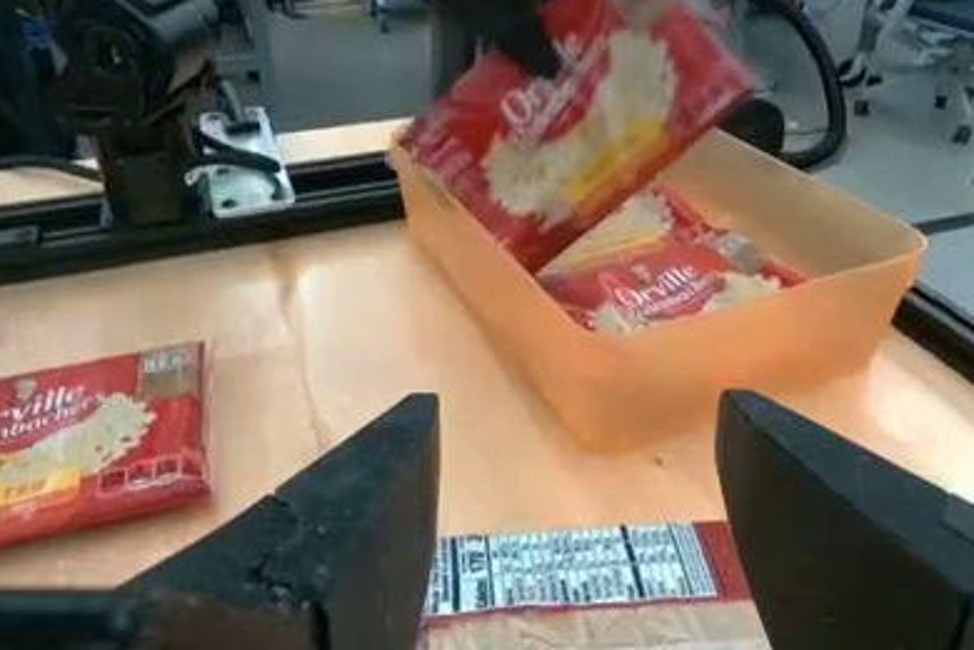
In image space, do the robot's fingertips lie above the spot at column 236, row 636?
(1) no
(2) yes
(2) yes

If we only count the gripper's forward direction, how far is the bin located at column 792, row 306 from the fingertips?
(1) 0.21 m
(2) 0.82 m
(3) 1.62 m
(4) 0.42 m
(1) 0.21 m

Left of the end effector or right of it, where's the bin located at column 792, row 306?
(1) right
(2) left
(1) right

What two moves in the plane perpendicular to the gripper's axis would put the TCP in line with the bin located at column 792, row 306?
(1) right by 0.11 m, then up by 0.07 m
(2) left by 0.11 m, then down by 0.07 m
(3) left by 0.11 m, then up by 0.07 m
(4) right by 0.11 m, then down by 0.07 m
(4) right by 0.11 m, then down by 0.07 m

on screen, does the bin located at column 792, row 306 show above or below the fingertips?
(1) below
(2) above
(2) above

